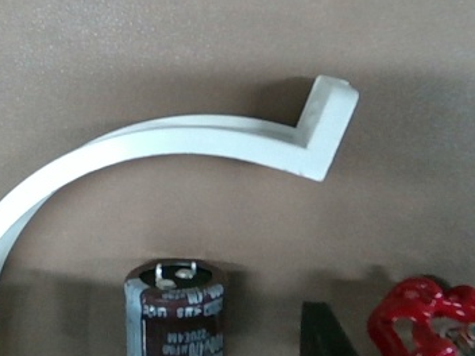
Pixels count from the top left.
Question: Was the camera aimed too far right to have the red valve centred? Answer in JSON.
Answer: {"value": "no"}

Question: After the wrist spins the camera 360 degrees about its viewing axis, where does the red valve appear, right or left? Answer in JSON.
Answer: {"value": "right"}

